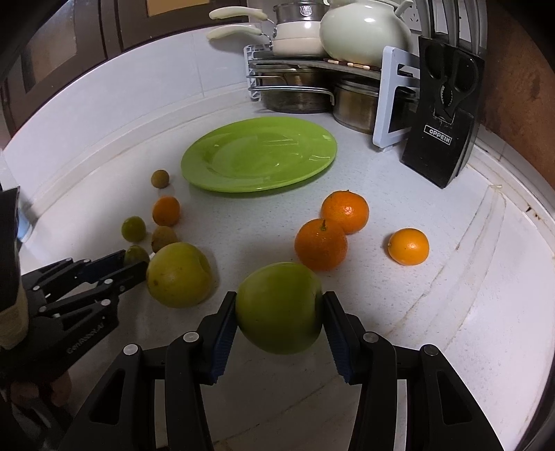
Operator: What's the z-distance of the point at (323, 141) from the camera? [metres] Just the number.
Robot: 0.282
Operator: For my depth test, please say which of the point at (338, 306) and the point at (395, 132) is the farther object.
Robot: point at (395, 132)
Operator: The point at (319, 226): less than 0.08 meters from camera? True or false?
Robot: false
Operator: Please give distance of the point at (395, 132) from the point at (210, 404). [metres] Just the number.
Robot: 0.405
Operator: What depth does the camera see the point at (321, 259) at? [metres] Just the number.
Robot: 0.151
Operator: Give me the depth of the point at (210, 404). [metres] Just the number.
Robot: 0.107
